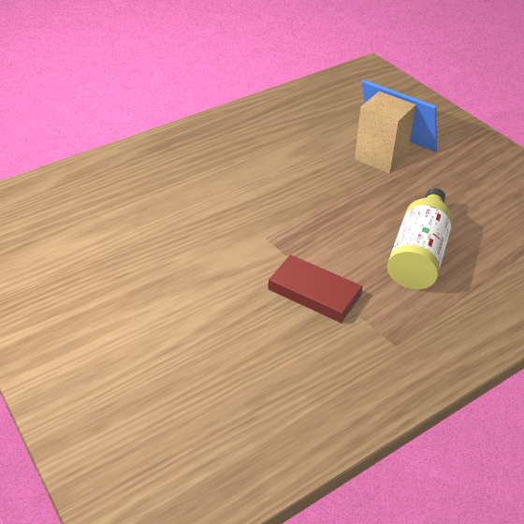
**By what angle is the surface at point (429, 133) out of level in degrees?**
68

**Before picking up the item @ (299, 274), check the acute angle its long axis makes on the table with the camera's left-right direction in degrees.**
32

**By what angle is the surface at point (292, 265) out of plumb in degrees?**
90

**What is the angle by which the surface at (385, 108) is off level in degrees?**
0

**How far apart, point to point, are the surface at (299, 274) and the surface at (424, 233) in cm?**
18.0

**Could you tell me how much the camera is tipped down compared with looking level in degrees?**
44

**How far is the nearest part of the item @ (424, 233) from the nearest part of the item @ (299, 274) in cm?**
4.6

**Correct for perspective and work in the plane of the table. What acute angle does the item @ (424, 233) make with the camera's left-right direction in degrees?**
69

